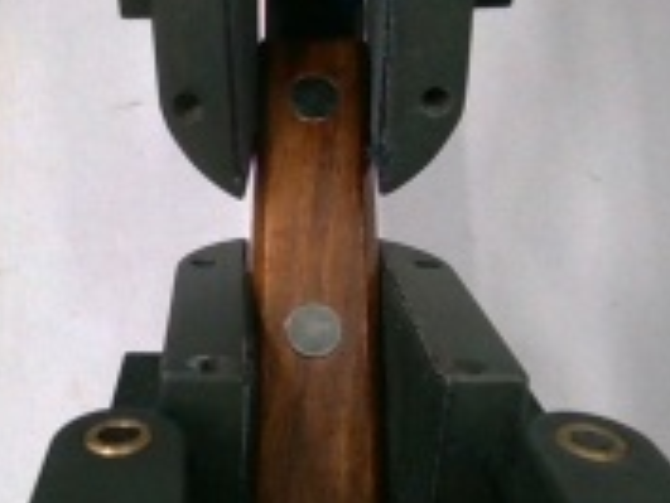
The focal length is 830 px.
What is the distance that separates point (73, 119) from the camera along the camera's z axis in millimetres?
162

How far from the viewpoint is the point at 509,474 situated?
0.07 m

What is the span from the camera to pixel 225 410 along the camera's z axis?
6.6 cm

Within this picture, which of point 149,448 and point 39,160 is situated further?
point 39,160

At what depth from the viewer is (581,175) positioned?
0.511 ft

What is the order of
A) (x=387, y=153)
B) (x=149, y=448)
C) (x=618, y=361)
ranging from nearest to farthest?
(x=149, y=448) < (x=387, y=153) < (x=618, y=361)

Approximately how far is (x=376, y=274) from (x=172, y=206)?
8.0cm

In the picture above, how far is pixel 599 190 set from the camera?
6.10 inches

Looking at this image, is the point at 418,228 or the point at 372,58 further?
the point at 418,228

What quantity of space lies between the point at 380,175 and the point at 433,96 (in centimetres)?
1.2

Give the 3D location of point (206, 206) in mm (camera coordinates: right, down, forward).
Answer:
(-25, -9, 155)

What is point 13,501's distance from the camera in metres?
0.14

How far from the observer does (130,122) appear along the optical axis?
161 mm

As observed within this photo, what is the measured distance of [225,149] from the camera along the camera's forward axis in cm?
8.6

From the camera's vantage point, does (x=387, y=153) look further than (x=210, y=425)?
Yes

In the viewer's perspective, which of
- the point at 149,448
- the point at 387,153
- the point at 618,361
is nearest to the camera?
the point at 149,448

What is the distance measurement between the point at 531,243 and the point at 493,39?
0.04 metres

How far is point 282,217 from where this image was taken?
0.271 feet

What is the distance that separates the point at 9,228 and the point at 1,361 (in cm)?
2.6

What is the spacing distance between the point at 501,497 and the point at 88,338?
0.323ft

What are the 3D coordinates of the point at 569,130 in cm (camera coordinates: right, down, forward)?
(4.3, -2.2, 15.9)

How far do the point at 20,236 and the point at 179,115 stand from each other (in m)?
0.08

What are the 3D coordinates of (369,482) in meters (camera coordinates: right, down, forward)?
(0.003, 0.020, 0.074)
